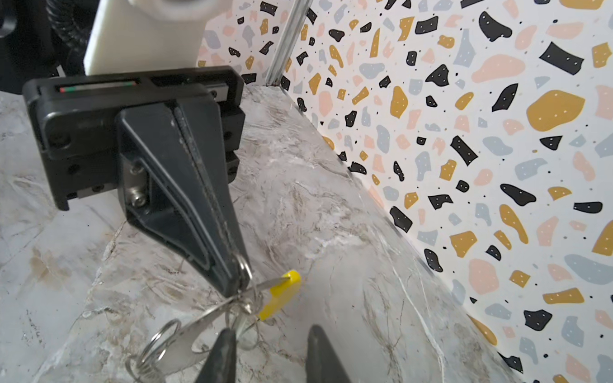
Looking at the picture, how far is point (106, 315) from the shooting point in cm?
33.8

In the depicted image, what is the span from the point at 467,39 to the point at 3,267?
76.4cm

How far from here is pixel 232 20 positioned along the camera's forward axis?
2.363ft

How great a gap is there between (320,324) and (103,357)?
28.1 centimetres

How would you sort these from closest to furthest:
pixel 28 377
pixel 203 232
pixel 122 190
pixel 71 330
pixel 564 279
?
pixel 203 232 → pixel 122 190 → pixel 28 377 → pixel 71 330 → pixel 564 279

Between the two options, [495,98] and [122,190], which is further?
[495,98]

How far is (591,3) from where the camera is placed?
462mm

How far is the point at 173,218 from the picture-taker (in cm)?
14.6

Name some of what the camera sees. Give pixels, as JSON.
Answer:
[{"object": "keyring", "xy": [194, 334]}]

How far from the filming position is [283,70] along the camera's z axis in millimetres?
905

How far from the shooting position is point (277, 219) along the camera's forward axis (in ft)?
1.821

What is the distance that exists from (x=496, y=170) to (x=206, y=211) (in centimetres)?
59.6

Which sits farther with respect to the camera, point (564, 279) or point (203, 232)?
point (564, 279)

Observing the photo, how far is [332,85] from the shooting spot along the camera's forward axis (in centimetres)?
79.4

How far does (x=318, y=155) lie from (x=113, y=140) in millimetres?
637

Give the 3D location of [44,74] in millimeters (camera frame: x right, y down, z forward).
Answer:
(-170, -71, 174)

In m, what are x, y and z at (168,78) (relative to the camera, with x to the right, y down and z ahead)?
(-0.071, -0.054, 0.144)

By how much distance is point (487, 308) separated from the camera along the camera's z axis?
2.078 feet
